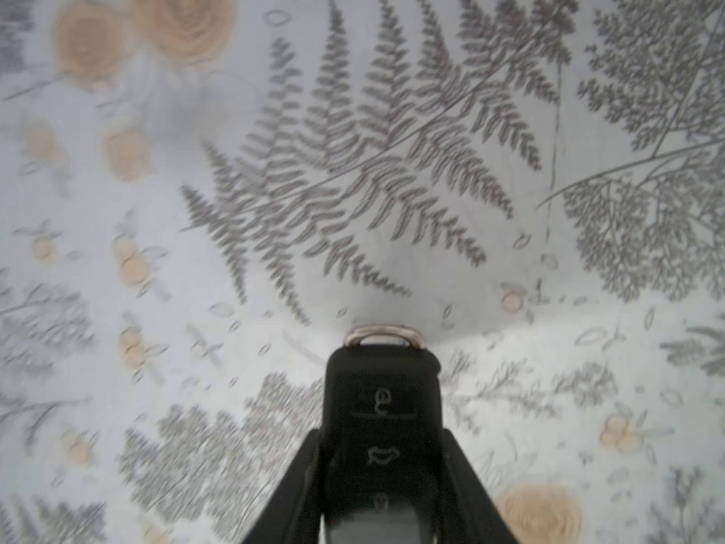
Euclidean distance the surface at (278, 420) to the surface at (416, 265):
8.8 centimeters.
foreground pick, the surface at (278, 420) vs the surface at (416, 265):
The surface at (416, 265).
depth at the surface at (83, 293):
14.1 centimeters.
Euclidean the surface at (512, 500)–the surface at (362, 235):
12.2 centimeters.
the surface at (147, 331) ↔ the surface at (83, 293) distance:
3.2 centimeters.
farther object (the surface at (338, 194) | the surface at (147, 331)):
The surface at (147, 331).
